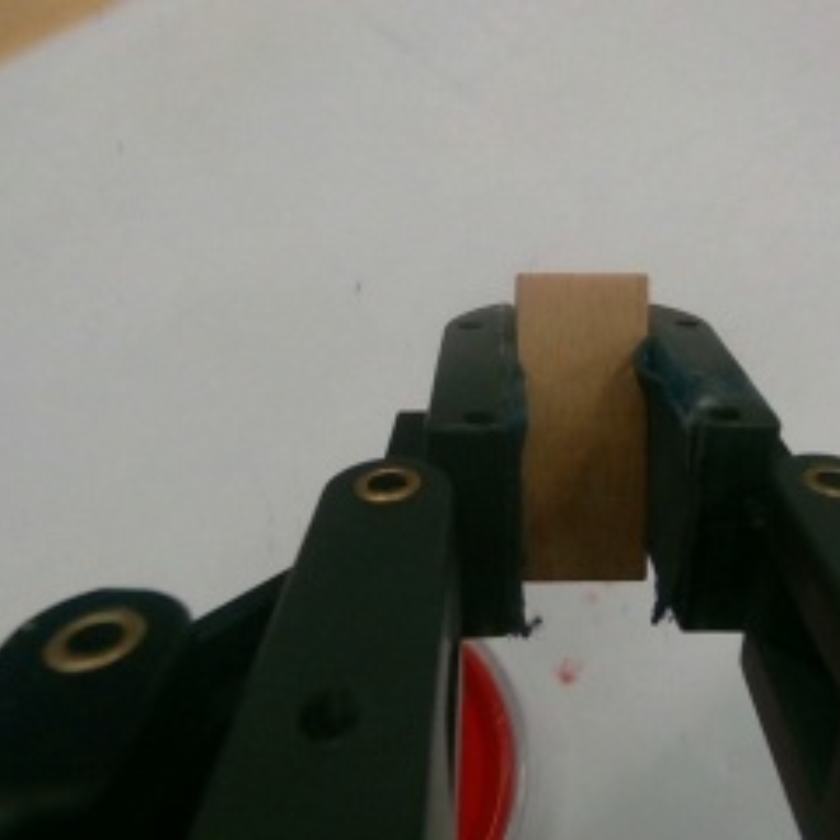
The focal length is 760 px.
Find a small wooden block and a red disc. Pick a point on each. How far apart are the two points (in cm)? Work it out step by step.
Small wooden block: at (579, 309), depth ~ 9.6 cm
Red disc: at (488, 729), depth ~ 16.3 cm
Difference in the image plane ~ 8.2 cm
Depth difference = 16.3 - 9.6 = 6.7 cm
Straight-line distance = sqrt(difference in the image plane**2 + depth difference**2) = sqrt(8.2**2 + 6.7**2) = 10.6 cm
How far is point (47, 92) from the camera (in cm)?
29.5
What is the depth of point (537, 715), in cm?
17.7
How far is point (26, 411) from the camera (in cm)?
22.6
